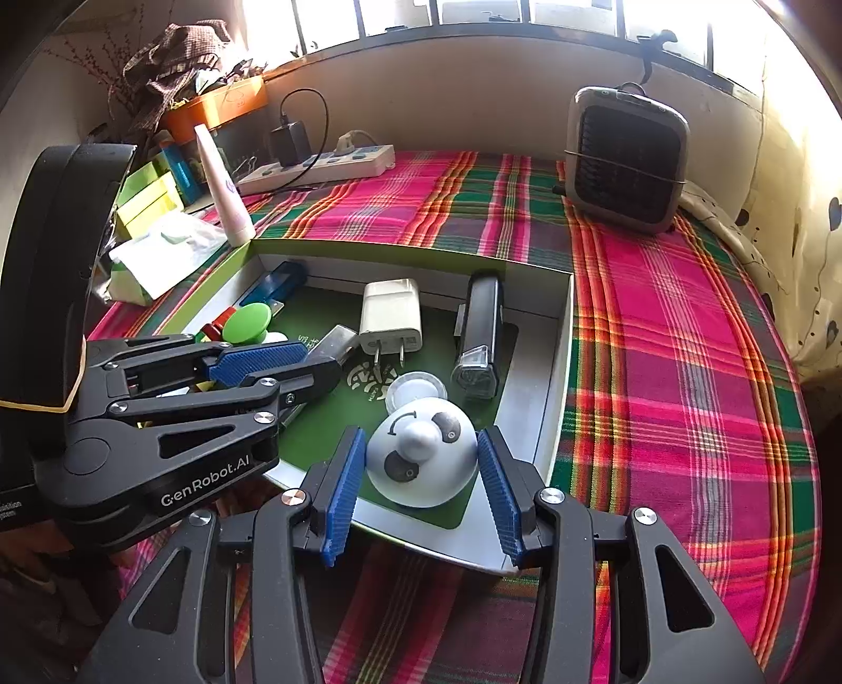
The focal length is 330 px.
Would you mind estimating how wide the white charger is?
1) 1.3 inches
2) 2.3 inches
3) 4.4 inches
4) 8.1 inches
1
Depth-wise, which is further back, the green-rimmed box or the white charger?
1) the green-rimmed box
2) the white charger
2
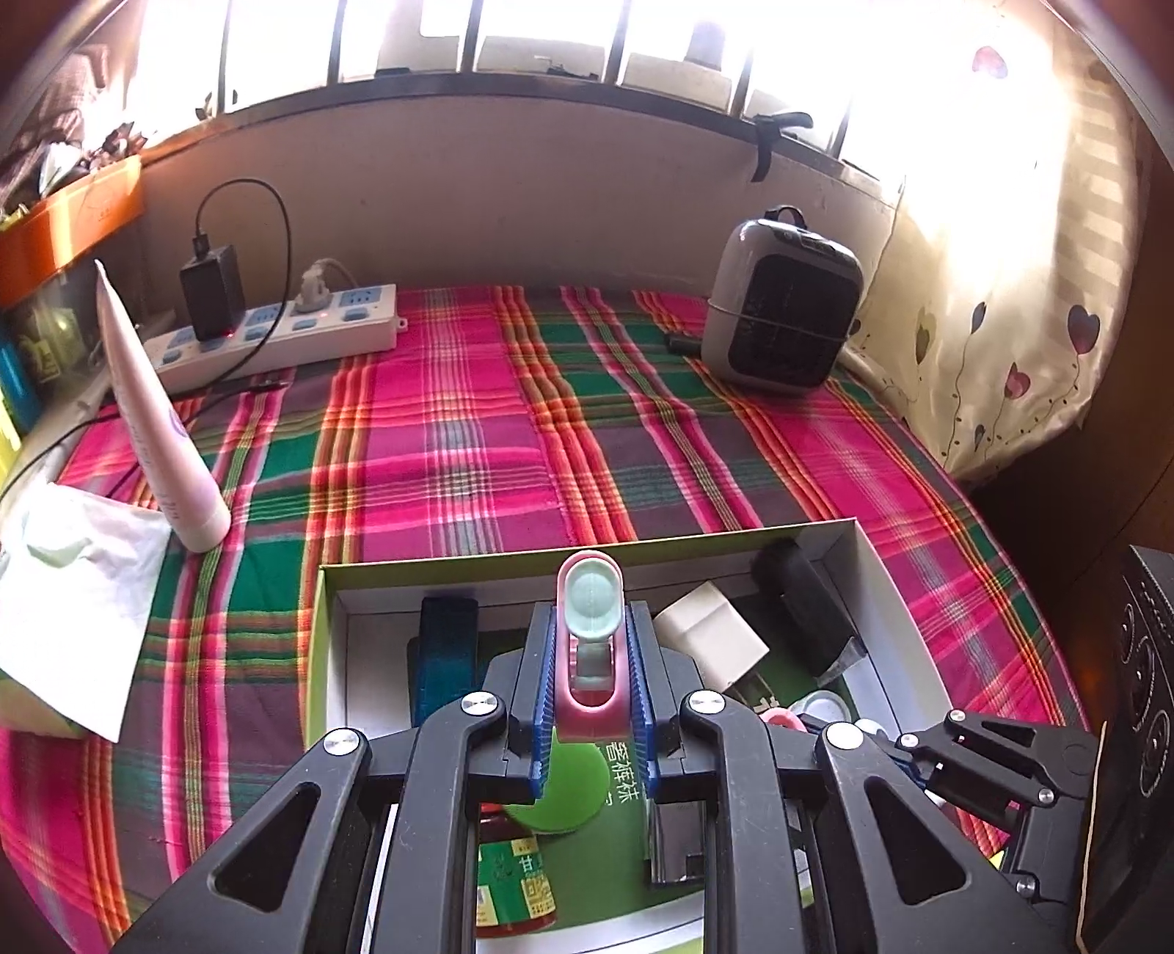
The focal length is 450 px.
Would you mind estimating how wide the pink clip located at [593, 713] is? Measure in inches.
0.7 inches
